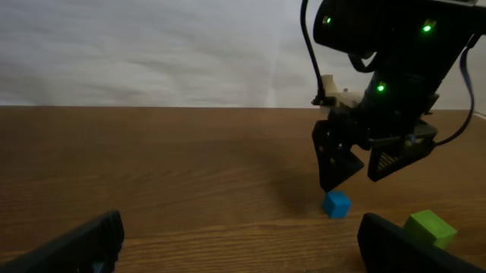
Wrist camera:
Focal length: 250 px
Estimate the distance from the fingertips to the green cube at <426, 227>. ~26.7 cm
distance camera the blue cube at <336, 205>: ~33.7 cm
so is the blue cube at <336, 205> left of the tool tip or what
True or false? false
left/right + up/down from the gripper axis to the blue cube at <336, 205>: right 12.4 cm, down 16.0 cm
